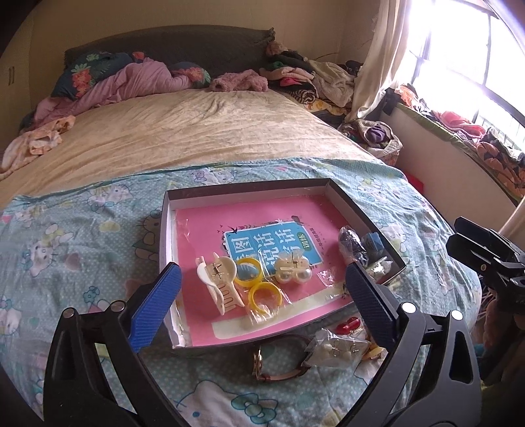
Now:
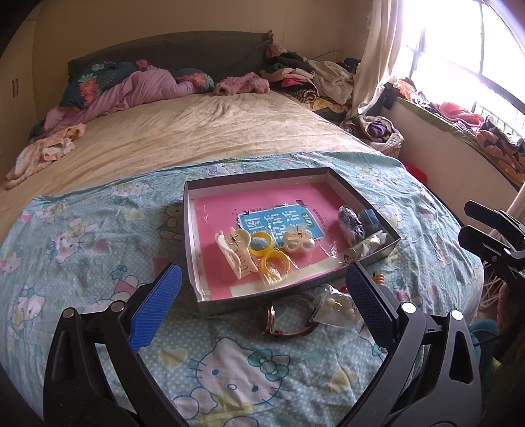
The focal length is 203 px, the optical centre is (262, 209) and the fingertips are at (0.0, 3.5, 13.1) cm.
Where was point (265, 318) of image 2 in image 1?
[251, 361]
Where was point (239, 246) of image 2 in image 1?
[223, 278]
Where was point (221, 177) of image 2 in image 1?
[208, 186]
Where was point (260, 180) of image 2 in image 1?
[251, 191]
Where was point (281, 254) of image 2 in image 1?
[271, 286]
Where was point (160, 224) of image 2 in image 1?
[136, 239]
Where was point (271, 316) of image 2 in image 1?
[257, 361]
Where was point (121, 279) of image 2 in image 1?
[93, 303]
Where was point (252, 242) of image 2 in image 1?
[238, 270]
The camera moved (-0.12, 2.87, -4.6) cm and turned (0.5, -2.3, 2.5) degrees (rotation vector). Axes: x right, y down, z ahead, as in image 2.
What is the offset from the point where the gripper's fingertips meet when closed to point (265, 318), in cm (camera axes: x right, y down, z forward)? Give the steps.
Same point in image 1: (251, 361)
Lens distortion: too large to triangulate
Depth ≈ 20.4 cm
Right of the camera ≈ 0.4 cm
Down from the camera ≈ 12.2 cm
Offset = (right, down, depth) − fingertips = (0.4, 12.2, 20.4) − (0.0, 3.5, 13.1) = (0.4, 8.7, 7.3) cm
Would closing now pinch that exact spot? no
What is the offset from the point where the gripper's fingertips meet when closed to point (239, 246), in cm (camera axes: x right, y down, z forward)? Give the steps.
Same point in image 1: (223, 278)
Lens distortion: too large to triangulate
Depth ≈ 23.9 cm
Right of the camera = (x − centre x) × depth / focal length = (239 − 262) × 23.9 / 203 = -2.7 cm
Down from the camera = (y − centre y) × depth / focal length = (246 − 209) × 23.9 / 203 = 4.4 cm
Offset = (right, down, depth) − fingertips = (-2.7, 4.4, 23.9) − (0.0, 3.5, 13.1) = (-2.7, 0.9, 10.8) cm
Would closing now pinch that exact spot? no
